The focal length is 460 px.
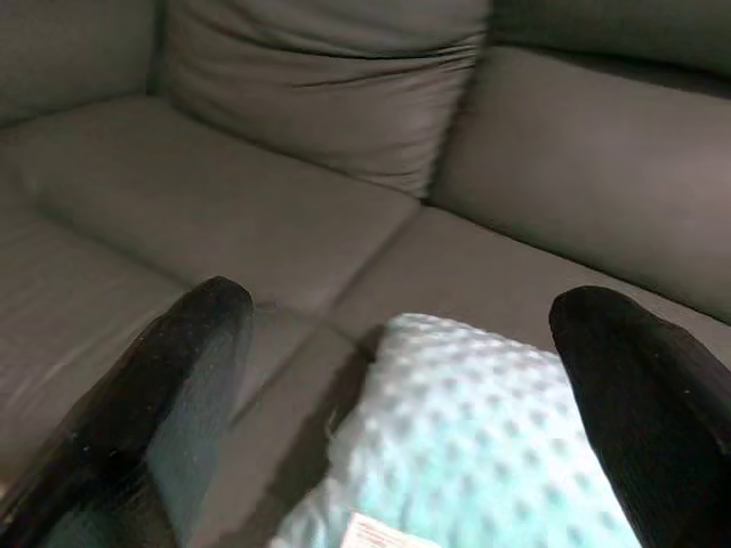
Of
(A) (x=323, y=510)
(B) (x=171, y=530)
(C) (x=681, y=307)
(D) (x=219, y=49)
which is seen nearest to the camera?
(B) (x=171, y=530)

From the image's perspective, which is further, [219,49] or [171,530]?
[219,49]

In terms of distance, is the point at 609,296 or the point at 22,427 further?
the point at 22,427

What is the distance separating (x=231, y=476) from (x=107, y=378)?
35.1 cm

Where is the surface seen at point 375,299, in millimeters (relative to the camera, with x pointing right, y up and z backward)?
(7, -38, -548)

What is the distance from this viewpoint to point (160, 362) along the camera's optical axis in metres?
0.07

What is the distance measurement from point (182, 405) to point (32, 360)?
0.45 meters

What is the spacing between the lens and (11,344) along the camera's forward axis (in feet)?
1.39

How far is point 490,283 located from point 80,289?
0.46 metres

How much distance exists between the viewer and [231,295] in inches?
3.71

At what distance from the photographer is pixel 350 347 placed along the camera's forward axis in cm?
49.1

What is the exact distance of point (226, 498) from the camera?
361 millimetres

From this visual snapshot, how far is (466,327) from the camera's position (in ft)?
1.31

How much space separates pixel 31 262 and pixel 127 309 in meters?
0.13

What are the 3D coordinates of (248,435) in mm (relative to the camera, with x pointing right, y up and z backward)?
(-103, -143, -398)

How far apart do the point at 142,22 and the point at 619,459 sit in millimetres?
989

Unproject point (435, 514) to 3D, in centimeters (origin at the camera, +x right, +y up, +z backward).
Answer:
(3.8, -14.0, -26.5)

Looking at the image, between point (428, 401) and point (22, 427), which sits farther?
point (22, 427)

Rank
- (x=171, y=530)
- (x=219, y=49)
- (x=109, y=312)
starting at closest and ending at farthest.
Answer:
(x=171, y=530) < (x=109, y=312) < (x=219, y=49)

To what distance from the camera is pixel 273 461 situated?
1.258 feet

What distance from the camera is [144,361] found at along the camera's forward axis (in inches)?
2.63

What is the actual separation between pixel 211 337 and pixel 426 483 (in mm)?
235

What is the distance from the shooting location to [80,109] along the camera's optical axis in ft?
2.57
